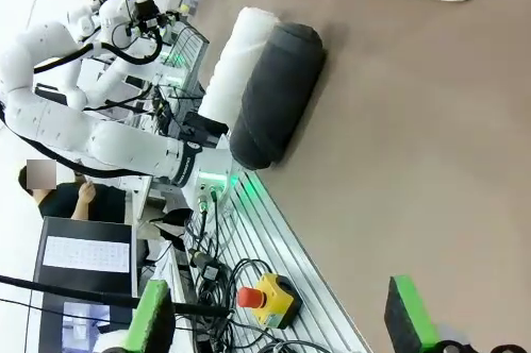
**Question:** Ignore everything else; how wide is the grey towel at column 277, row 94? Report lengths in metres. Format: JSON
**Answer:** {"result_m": 0.087}

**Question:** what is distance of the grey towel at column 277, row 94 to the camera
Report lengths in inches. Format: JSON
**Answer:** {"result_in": 19.4}

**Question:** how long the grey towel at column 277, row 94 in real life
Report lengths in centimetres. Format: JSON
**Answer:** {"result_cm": 21.0}

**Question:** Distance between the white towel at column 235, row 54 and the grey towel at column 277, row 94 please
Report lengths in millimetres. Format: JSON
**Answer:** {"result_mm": 188}

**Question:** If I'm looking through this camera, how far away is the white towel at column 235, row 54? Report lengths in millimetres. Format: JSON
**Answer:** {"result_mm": 632}

